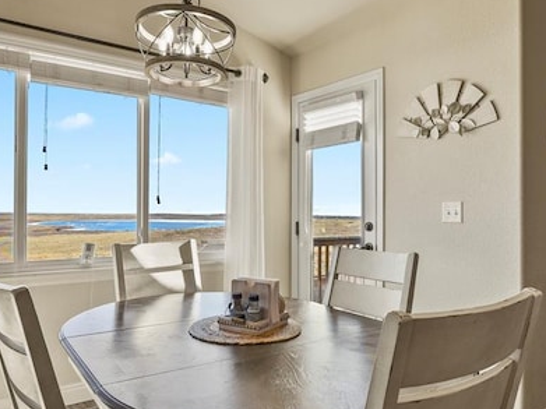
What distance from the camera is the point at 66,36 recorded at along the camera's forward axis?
2861 mm

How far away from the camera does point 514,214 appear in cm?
234

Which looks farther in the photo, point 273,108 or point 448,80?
point 273,108

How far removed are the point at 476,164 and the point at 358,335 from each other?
150cm

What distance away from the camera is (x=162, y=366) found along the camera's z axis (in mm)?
1178

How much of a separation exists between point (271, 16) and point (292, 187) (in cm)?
135

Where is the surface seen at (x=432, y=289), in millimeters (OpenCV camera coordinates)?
(940, 504, 2702)

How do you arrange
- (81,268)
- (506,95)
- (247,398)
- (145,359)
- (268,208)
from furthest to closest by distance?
(268,208) > (81,268) > (506,95) > (145,359) > (247,398)

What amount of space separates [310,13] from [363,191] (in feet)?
4.36

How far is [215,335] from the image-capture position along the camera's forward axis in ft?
4.72

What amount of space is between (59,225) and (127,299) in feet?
3.63

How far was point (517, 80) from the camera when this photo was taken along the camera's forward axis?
7.73 ft

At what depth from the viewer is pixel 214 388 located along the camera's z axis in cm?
104

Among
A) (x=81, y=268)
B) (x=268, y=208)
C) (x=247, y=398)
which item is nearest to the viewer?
(x=247, y=398)

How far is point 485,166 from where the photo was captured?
2480 millimetres

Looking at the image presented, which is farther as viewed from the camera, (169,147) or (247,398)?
(169,147)

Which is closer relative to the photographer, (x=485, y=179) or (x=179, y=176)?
(x=485, y=179)

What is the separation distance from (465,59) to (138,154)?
2.18m

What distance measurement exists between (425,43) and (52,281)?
2.73m

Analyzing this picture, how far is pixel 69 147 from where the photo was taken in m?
2.97

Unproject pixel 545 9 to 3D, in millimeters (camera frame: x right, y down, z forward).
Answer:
(1487, -1067, 2519)

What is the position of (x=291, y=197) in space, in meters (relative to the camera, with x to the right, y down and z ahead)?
(0.15, -0.06, 3.87)

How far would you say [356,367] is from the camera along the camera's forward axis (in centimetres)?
117
